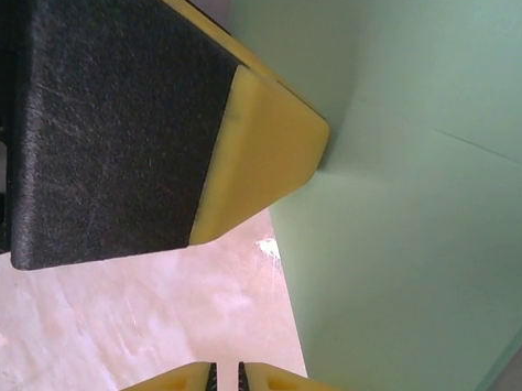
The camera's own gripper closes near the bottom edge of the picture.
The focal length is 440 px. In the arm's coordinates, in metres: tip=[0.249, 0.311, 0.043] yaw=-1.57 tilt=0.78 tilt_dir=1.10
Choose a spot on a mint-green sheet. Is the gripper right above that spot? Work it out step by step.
Mint-green sheet: at (430, 237)
Going straight down, the gripper lands at: (306, 338)
Gap right in the picture ≈ 0.030 m
Gap up in the picture ≈ 0.031 m
Picture right, in the arm's axes = (cos(yaw), sin(yaw)) = (cos(-1.57), sin(-1.57)) = (0.001, -1.000)
Picture up, in the arm's axes = (-sin(yaw), cos(yaw)) = (1.000, 0.001)
Move = gap right × picture right + gap up × picture up = 0.030 × (0.001, -1.000) + 0.031 × (1.000, 0.001) = (0.031, -0.030) m
New position = tip + move = (0.249, 0.311) + (0.031, -0.030) = (0.280, 0.281) m
Distance to move = √(0.031² + (-0.030)²) = 0.043 m
Lined up (within 0.02 m)? 0.043 ≥ 0.02, so no
